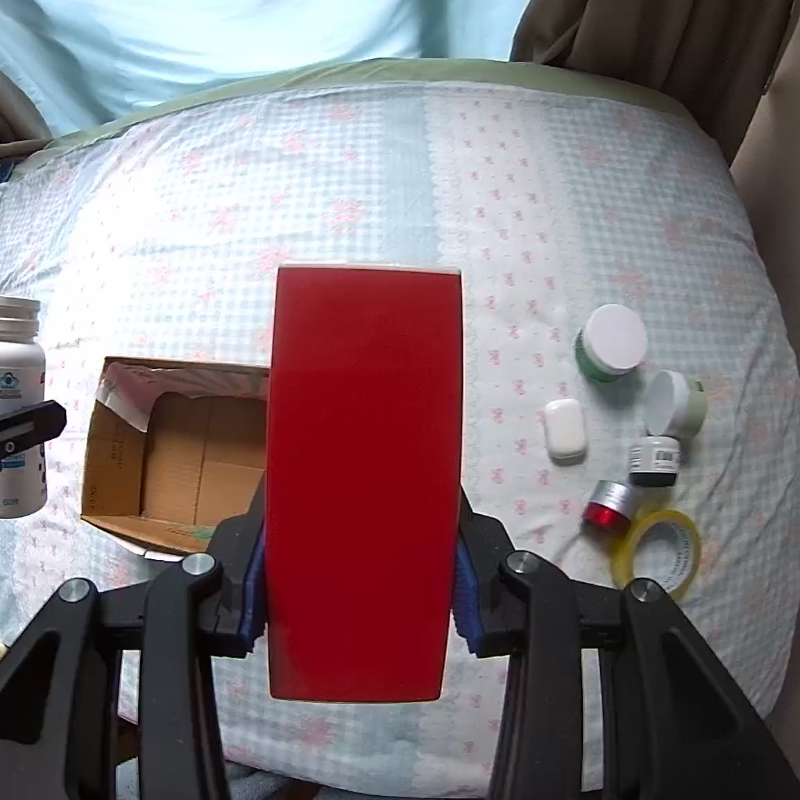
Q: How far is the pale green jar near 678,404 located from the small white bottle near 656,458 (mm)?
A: 56
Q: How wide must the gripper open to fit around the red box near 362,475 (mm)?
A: 40
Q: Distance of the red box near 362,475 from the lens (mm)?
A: 85
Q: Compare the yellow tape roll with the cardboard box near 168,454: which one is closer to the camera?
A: yellow tape roll
